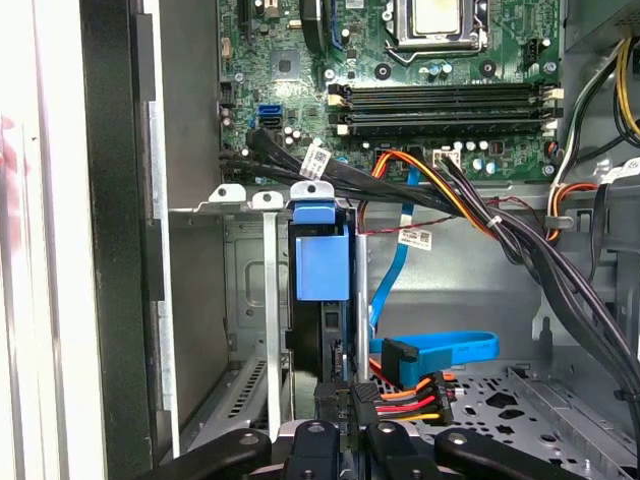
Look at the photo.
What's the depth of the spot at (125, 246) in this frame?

The scene depth at the spot at (125, 246) is 0.151 m.

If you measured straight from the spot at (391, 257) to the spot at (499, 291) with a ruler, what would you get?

The spot at (499, 291) lies at a distance from the spot at (391, 257) of about 0.090 m.

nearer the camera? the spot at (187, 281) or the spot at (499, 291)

From the camera's viewpoint, the closer of the spot at (187, 281) and the spot at (499, 291) is the spot at (187, 281).

